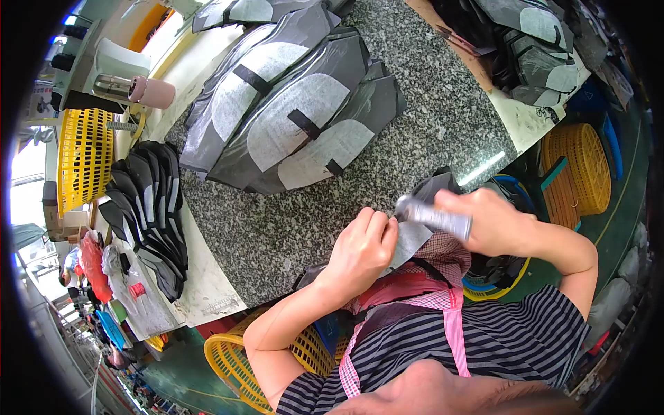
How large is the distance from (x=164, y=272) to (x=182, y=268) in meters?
0.07

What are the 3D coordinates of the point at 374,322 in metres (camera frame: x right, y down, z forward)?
(0.062, 0.211, 0.330)

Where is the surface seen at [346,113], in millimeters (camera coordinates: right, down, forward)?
(9, -121, 268)

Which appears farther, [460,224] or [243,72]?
[243,72]

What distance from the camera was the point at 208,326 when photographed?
869mm

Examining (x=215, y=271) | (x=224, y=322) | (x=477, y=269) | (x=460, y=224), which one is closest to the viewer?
(x=460, y=224)

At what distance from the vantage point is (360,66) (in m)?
0.25

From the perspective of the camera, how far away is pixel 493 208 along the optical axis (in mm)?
200

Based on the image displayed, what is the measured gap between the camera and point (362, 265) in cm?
23.7

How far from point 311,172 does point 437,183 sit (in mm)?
180

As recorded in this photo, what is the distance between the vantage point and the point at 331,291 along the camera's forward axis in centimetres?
25.4

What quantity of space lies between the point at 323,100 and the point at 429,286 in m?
0.41

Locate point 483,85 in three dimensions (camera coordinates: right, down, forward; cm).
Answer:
(25.9, -21.0, 27.0)

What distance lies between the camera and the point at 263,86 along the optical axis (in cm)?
19.8

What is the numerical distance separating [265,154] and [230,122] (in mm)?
60

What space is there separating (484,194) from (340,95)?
21.3 centimetres

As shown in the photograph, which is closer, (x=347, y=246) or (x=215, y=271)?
(x=347, y=246)

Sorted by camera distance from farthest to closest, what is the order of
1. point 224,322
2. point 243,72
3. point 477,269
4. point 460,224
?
point 224,322 > point 477,269 > point 243,72 > point 460,224

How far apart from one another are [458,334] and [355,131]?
293 millimetres

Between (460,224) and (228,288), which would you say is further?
(228,288)

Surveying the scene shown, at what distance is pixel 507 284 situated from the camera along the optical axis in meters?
0.58

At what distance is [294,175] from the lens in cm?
28.8

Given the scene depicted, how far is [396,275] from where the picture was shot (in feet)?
1.41
